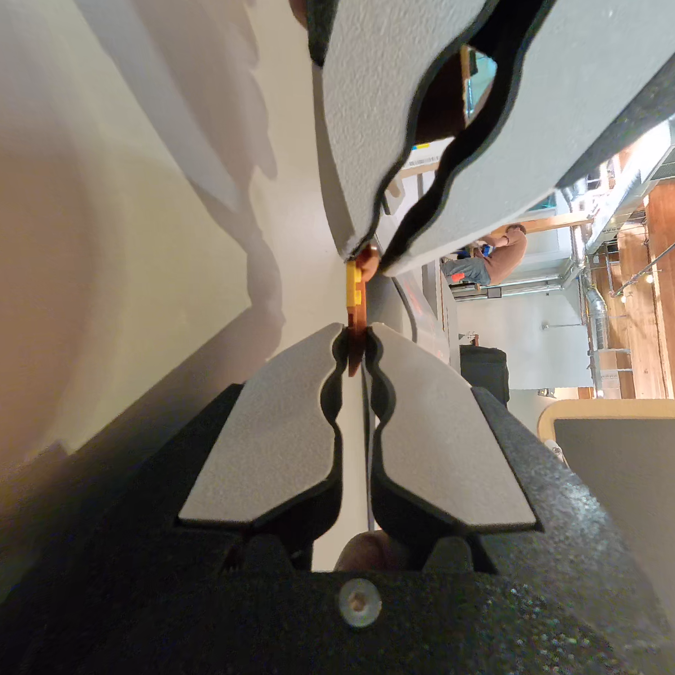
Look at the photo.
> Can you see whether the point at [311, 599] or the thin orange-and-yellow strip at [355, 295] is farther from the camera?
The thin orange-and-yellow strip at [355, 295] is further away.
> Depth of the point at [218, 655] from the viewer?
Maybe 4.4 centimetres.
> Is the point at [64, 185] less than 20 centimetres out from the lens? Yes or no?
yes
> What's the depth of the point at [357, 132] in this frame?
The depth is 8.9 centimetres.
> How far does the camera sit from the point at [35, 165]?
The point at [35, 165] sits about 7.9 centimetres away.
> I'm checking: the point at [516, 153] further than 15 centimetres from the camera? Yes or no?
no
